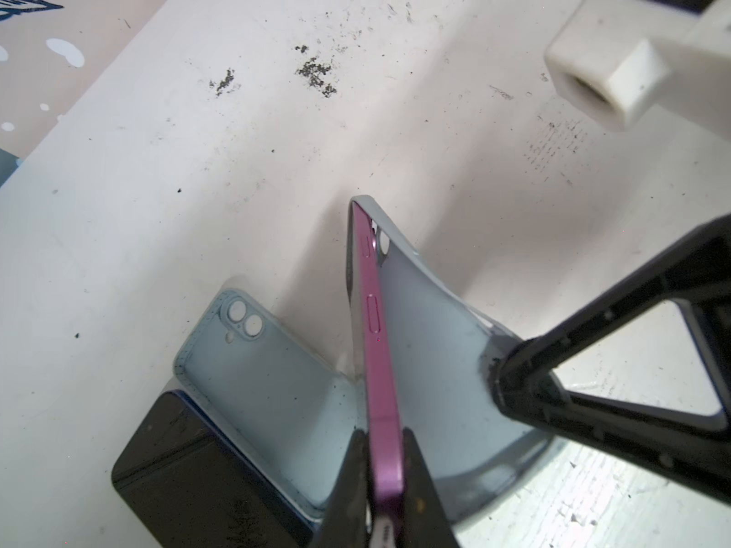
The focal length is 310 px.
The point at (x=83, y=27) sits 32.5 cm from the camera.
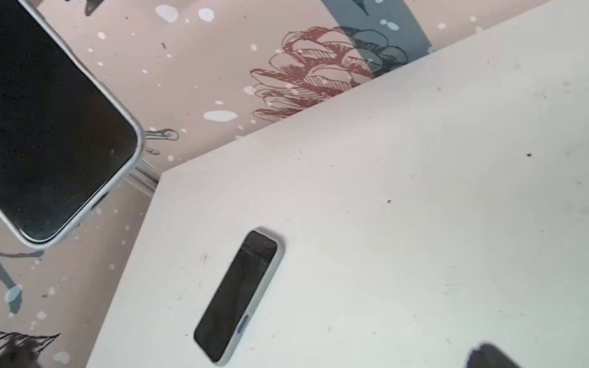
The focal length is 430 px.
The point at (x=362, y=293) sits 44.9 cm from the camera.
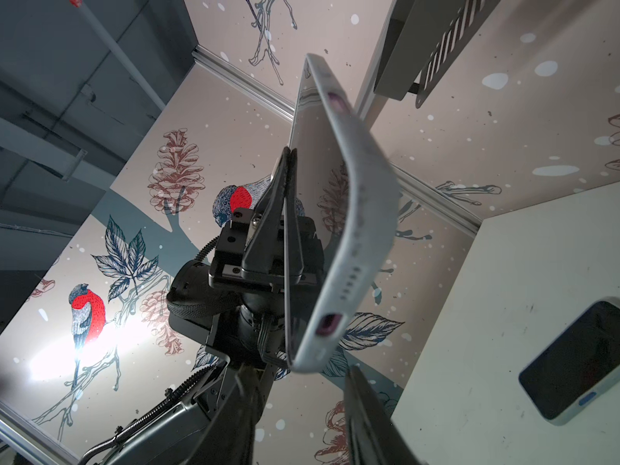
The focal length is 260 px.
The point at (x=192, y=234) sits 72.8 cm from the camera.
